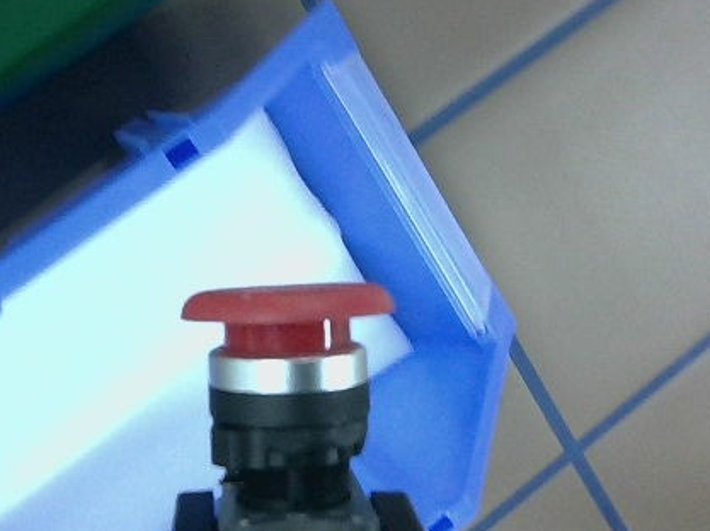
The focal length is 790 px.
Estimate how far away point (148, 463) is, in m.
0.417
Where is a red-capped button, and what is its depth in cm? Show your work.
Pixel: (273, 322)
Edges: (287, 287), (291, 357)
Apparent span = √((291 - 287)² + (357 - 287)²) = 70 px
Real span ≈ 1.3 cm
Depth = focal length · real span / apparent span = 790 · 1.3 / 70 = 14.7 cm
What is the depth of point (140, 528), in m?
0.423
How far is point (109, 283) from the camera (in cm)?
39.4
